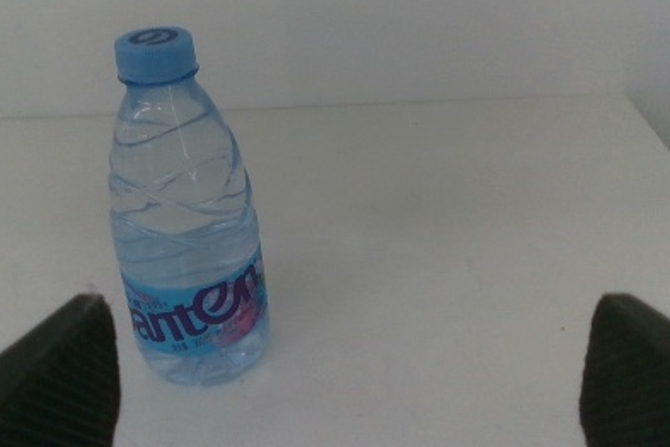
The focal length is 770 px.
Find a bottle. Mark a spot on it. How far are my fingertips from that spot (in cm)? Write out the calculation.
Where the fingertips would meet: at (346, 358), depth ≈ 11.9 cm
Bottle: at (183, 215), depth ≈ 32.4 cm
Forward = object depth - fingertip depth = 32.4 - 11.9 = 20.5 cm
Right of the fingertips ≈ -5.6 cm
Down from the fingertips ≈ -0.5 cm
Distance = sqrt(forward^2 + right^2 + down^2) = sqrt(20.5^2 + (-5.6)^2 + (-0.5)^2) = 21.3 cm
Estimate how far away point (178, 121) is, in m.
0.315
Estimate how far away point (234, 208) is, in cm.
33.7
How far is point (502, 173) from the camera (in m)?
0.537
